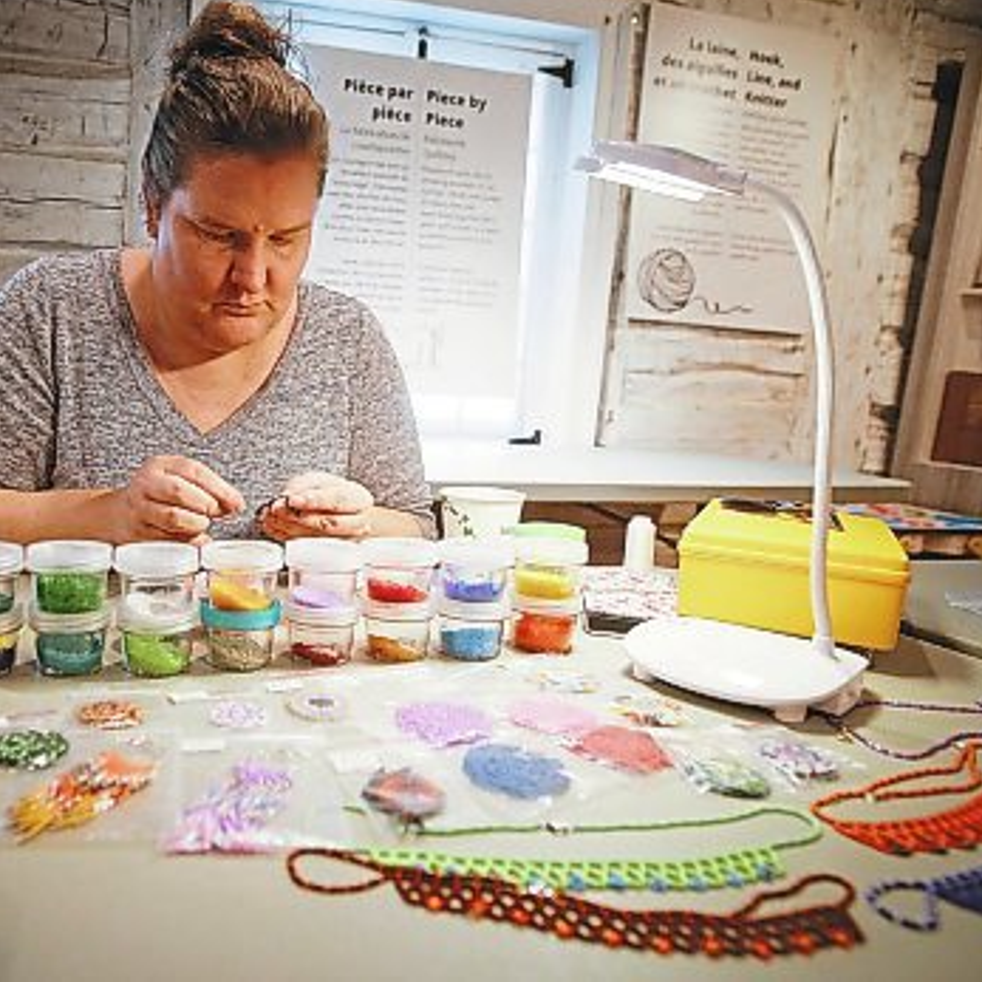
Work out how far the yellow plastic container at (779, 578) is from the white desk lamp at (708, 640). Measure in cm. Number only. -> 9.0
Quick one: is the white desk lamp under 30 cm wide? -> yes
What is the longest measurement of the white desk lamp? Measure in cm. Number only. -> 40.2
